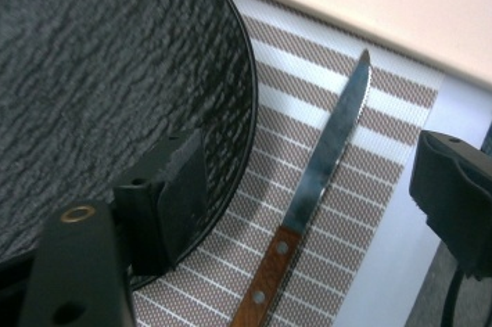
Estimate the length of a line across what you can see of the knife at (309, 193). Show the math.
True span ≈ 1.4 cm
Endpoints: (296, 187), (320, 199)
Apparent span = sqrt((320 - 296)^2 + (199 - 187)^2) = 27 px
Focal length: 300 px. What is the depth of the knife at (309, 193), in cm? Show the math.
Distance from the camera = focal length * true span / apparent span = 300 * 1.4 / 27 = 15.6 cm
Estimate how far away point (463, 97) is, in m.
0.162
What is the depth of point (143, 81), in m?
0.173
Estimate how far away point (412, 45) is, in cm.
15.9
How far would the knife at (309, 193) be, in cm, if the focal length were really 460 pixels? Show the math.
Distance from the camera = focal length * true span / apparent span = 460 * 1.4 / 27 = 23.9 cm
